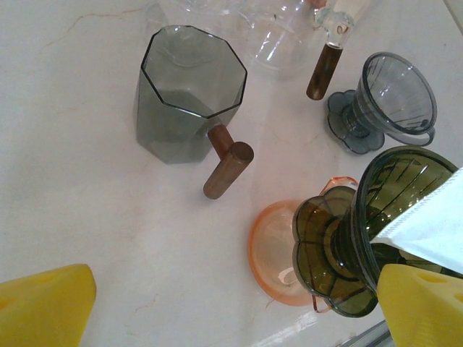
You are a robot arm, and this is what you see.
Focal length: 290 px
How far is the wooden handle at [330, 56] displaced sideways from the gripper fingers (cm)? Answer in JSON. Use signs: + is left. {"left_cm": -10.1}
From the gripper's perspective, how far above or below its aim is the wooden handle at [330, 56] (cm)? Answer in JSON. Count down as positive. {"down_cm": -5.4}
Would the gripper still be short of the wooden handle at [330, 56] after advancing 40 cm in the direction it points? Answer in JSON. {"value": false}
